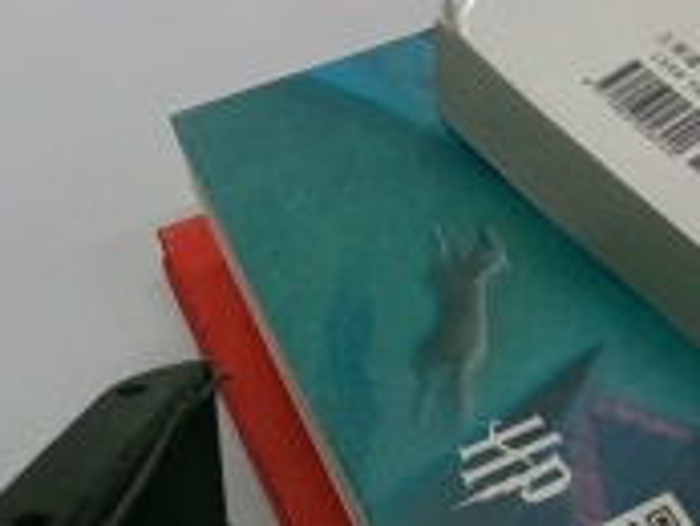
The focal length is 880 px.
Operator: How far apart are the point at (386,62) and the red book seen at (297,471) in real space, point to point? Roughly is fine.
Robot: I'd say 7 cm.
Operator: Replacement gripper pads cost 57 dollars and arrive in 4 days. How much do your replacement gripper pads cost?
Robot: 57 dollars
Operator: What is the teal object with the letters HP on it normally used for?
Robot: Reading
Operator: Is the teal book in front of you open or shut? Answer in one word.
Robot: Shut
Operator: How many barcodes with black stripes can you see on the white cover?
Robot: There is one barcode on the white cover.
